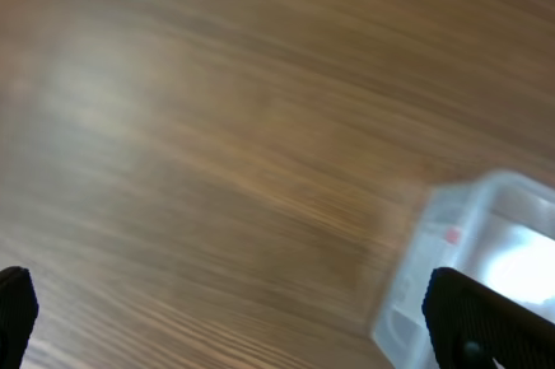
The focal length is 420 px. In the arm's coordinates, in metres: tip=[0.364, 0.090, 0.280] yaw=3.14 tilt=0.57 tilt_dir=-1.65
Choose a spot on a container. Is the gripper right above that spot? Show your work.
Container: pixel (528, 241)
Where the gripper would land: (217, 212)
Error right in the picture ~ 0.306 m
Error up in the picture ~ -0.028 m
Picture right, in the arm's axes = (cos(yaw), sin(yaw)) = (cos(3.14), sin(3.14)) = (-1.000, 0.002)
Picture up, in the arm's axes = (-sin(yaw), cos(yaw)) = (-0.002, -1.000)
Move = error right * picture right + error up * picture up = 0.306 * (-1.000, 0.002) + (-0.028) * (-0.002, -1.000) = (-0.306, 0.029) m
Goal = tip + move = (0.364, 0.090) + (-0.306, 0.029) = (0.058, 0.119) m
Distance to move = sqrt((-0.306)**2 + 0.029**2) = 0.307 m
Lined up (within 0.02 m)? 0.307 >= 0.02, so no
